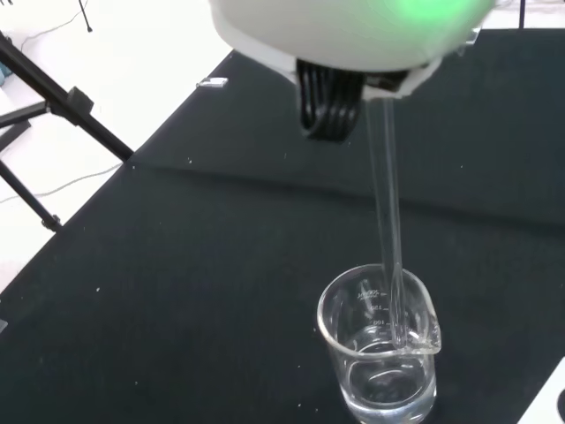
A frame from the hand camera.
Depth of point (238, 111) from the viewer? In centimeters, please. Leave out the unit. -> 70.7
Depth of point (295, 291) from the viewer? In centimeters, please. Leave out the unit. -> 47.2
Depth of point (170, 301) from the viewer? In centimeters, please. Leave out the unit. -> 49.7
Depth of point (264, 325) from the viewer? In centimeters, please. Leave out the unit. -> 45.4
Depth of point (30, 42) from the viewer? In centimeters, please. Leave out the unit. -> 311.6
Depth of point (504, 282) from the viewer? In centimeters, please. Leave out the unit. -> 43.1
